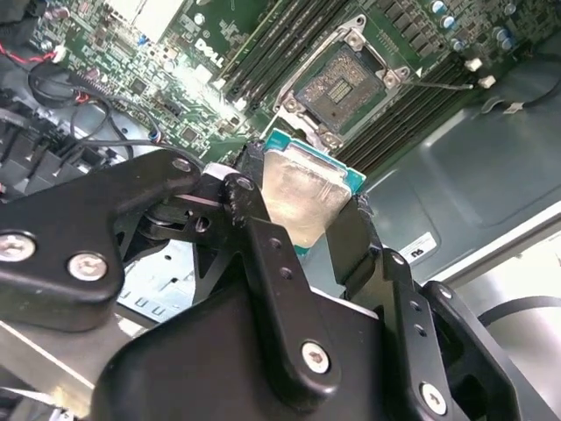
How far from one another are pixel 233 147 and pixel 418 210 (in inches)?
6.84

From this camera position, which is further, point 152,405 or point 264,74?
point 264,74

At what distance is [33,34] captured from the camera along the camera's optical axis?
0.901 feet

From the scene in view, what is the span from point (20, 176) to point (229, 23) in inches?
7.82

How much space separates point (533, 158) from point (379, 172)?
0.441 feet

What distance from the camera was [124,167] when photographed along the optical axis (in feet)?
0.294

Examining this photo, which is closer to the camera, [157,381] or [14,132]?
[157,381]

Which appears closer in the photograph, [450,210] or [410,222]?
[450,210]

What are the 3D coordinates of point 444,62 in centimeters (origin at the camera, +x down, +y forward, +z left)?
(-11.9, 28.1, -13.5)

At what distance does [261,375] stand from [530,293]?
1.260 ft

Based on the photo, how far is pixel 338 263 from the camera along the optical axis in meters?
0.138

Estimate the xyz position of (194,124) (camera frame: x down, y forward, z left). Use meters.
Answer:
(-0.077, 0.318, 0.077)

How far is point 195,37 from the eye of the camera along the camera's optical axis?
0.275 meters

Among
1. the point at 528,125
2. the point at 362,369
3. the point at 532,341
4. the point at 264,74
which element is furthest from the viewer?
the point at 532,341

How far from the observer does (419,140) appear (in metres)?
0.321

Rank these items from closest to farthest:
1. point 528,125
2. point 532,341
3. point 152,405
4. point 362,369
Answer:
point 152,405
point 362,369
point 528,125
point 532,341

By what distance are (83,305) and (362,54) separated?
27.9 cm

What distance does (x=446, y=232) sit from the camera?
0.243 metres

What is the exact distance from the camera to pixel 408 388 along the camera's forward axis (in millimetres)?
66

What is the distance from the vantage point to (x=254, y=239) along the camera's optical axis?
8.4 centimetres

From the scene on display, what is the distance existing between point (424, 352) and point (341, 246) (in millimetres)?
66

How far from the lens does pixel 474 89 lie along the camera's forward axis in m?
0.292

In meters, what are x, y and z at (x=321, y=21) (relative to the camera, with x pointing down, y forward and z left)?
(-0.144, 0.266, -0.033)
